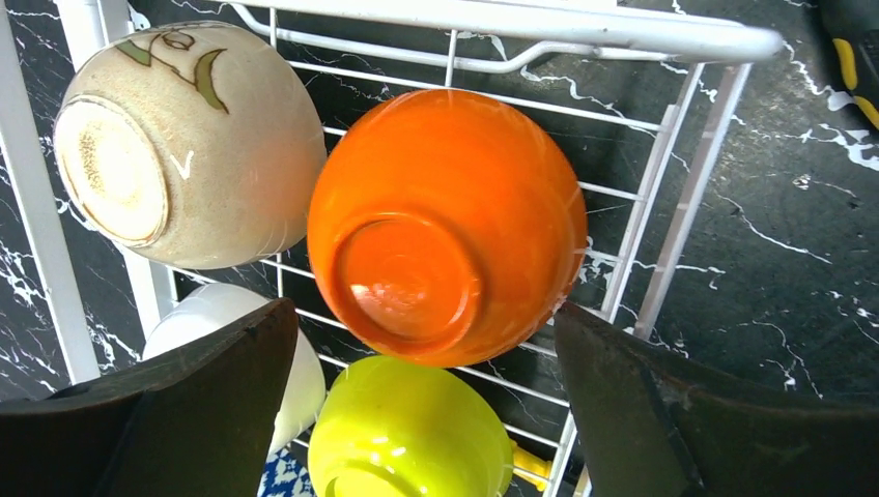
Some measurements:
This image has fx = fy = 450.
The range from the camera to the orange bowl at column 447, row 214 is 14 centimetres.
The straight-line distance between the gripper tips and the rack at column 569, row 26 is 10 centimetres.
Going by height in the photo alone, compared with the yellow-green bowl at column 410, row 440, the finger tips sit higher.
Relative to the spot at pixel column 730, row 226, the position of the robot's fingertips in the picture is lower.
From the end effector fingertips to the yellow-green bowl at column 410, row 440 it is 9 centimetres.
